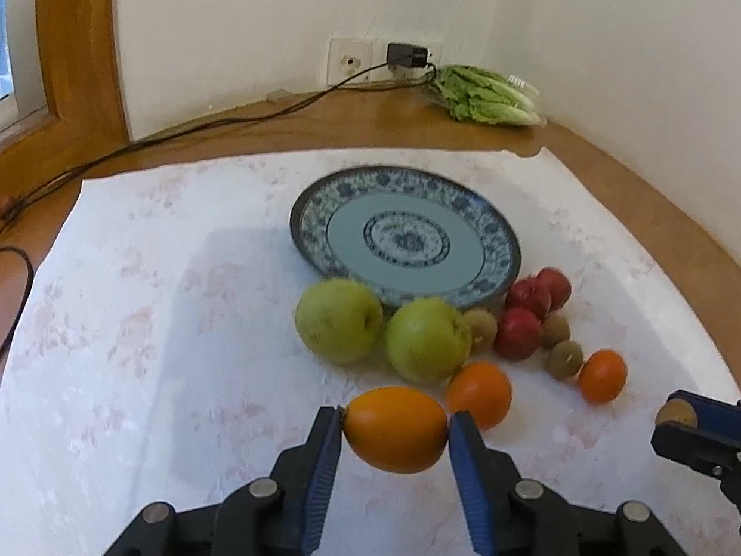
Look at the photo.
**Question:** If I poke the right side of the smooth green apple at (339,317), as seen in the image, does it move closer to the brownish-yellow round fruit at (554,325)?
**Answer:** No

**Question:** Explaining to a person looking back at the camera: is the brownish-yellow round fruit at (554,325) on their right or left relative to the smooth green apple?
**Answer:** Left

